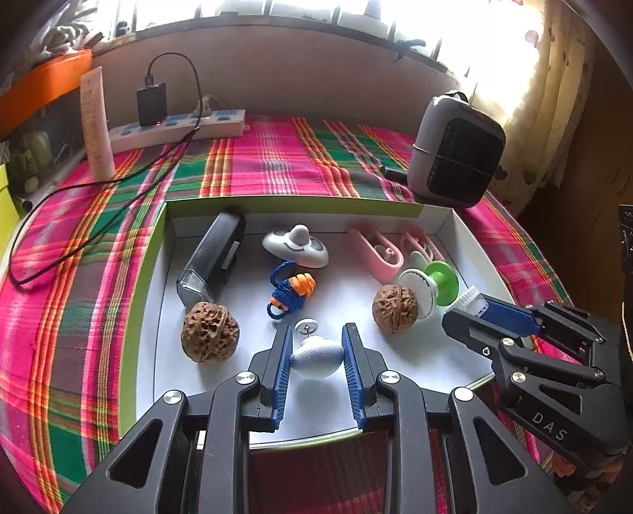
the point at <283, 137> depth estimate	32 centimetres.
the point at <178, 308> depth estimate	13 centimetres.
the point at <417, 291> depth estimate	14 centimetres.
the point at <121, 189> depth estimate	19 centimetres.
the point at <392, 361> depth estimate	13 centimetres.
